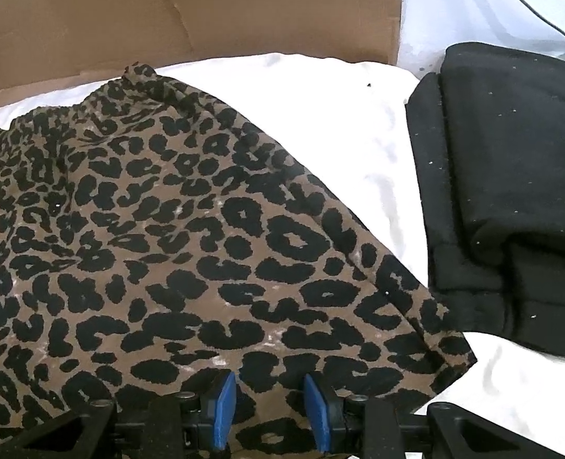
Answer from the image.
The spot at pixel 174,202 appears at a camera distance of 26.3 cm.
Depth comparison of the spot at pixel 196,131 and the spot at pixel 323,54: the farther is the spot at pixel 323,54.
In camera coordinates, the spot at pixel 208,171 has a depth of 27.4 cm.
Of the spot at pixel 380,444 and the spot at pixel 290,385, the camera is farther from the spot at pixel 290,385.
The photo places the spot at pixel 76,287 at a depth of 21.2 cm.
